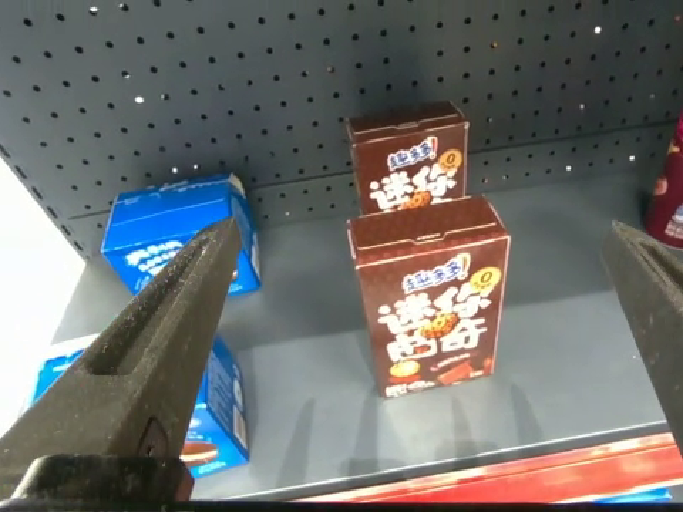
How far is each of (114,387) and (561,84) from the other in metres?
0.486

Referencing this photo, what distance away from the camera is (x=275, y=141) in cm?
48.6

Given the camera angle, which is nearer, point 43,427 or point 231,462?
point 43,427

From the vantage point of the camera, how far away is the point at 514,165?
50.0 cm

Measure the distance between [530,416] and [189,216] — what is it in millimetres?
338

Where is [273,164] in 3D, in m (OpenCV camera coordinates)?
(-0.070, -0.098, 0.503)

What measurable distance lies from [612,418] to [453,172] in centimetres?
24.8

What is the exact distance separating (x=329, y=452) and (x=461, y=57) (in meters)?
0.365

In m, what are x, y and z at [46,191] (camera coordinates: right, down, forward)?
(-0.305, -0.067, 0.510)

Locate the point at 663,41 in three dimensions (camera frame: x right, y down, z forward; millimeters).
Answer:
(309, -206, 414)

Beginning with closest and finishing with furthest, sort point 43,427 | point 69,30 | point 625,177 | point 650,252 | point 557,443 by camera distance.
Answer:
1. point 43,427
2. point 650,252
3. point 557,443
4. point 69,30
5. point 625,177

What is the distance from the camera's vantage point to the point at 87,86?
0.439 metres

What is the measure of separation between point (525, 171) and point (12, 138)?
52.2 centimetres

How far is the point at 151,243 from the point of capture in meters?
0.430

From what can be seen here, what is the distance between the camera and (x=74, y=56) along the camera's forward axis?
1.382ft

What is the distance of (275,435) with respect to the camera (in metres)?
0.355

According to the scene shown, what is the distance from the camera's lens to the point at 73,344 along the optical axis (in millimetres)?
337

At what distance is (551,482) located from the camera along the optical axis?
322 millimetres

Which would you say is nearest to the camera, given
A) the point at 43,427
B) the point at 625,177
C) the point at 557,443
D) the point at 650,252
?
the point at 43,427

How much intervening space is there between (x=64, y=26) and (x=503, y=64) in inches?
15.08

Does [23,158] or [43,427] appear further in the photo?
[23,158]

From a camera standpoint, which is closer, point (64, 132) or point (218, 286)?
point (218, 286)

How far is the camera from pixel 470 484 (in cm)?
32.1
